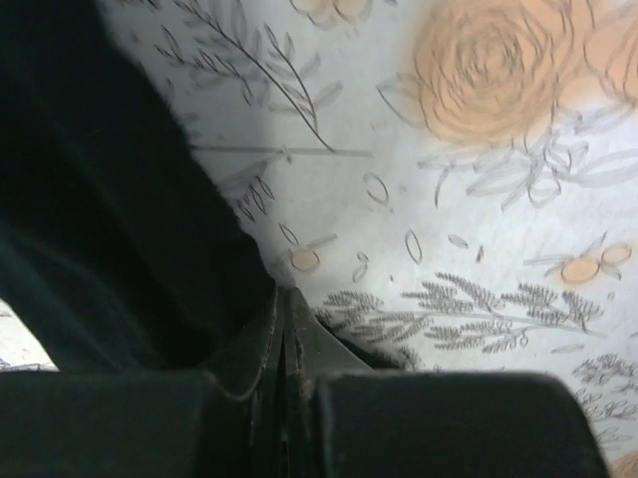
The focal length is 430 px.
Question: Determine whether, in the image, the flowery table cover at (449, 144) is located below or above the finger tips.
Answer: The flowery table cover at (449, 144) appears above the finger tips in the image.

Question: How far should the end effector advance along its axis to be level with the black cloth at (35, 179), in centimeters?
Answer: Close to 1.1 cm.

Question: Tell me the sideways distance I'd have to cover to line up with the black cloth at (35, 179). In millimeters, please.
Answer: Roughly 71 mm to the left.

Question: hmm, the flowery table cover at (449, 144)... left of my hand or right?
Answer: Hmm, right.

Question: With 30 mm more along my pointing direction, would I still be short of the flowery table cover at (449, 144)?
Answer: No.

